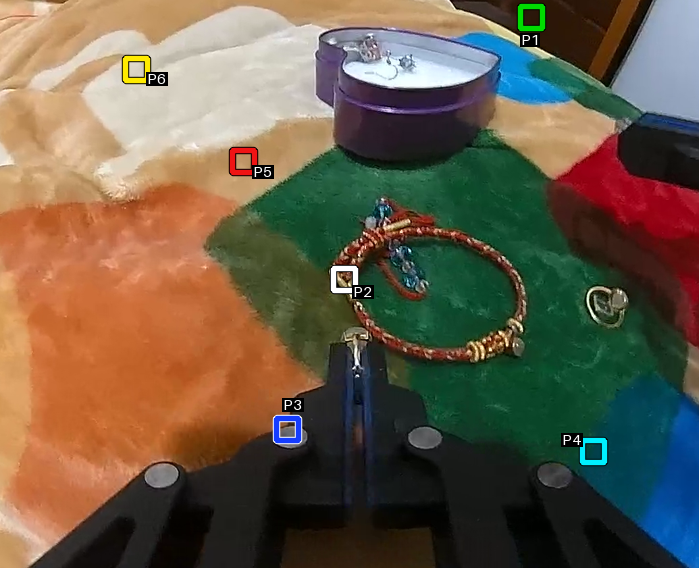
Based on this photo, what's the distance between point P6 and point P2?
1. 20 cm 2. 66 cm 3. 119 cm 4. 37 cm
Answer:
1. 20 cm
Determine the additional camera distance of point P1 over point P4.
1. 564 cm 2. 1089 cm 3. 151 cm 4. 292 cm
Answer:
3. 151 cm
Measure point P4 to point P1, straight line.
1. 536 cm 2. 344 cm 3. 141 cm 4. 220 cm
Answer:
4. 220 cm
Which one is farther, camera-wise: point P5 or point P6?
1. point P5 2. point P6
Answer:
2. point P6
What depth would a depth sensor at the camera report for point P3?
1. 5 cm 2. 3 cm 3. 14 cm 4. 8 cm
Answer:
4. 8 cm
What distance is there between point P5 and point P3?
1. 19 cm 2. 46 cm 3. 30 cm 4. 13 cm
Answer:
4. 13 cm
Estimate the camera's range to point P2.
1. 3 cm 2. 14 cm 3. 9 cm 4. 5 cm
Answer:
2. 14 cm
